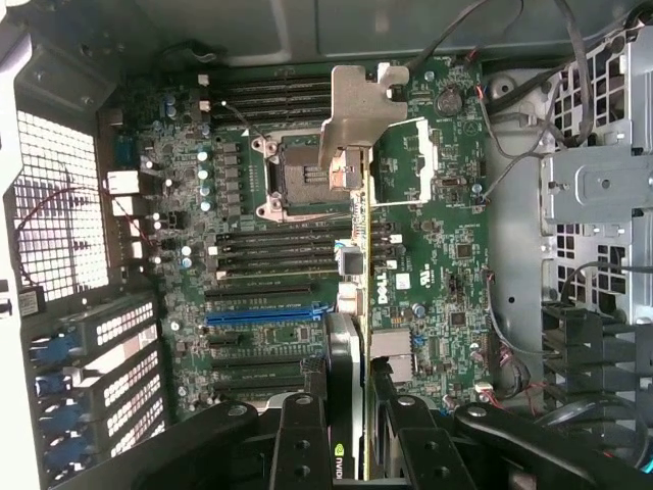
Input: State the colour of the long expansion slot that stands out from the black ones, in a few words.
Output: Bright blue
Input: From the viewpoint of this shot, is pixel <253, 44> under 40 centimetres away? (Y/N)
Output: Y
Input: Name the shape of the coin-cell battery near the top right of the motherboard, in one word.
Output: Round
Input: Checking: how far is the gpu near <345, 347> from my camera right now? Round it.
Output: 14 centimetres
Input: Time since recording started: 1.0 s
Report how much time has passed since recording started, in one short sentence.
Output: 1.0 s has passed since recording started.
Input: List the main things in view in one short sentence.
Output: A gripper holds a graphics card over a green motherboard with slots, cables and a metal case around it.
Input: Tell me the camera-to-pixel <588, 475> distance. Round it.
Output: 8 centimetres
